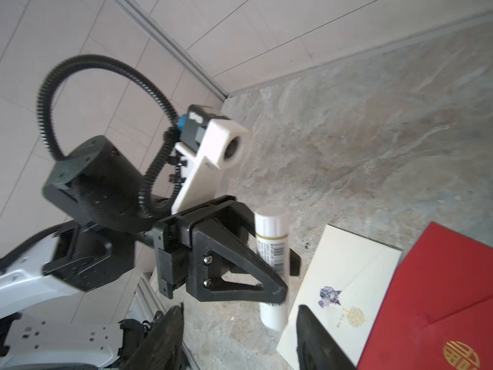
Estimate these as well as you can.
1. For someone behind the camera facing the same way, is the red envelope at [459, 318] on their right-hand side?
Yes.
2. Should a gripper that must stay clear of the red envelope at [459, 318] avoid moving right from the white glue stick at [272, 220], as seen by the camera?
Yes.
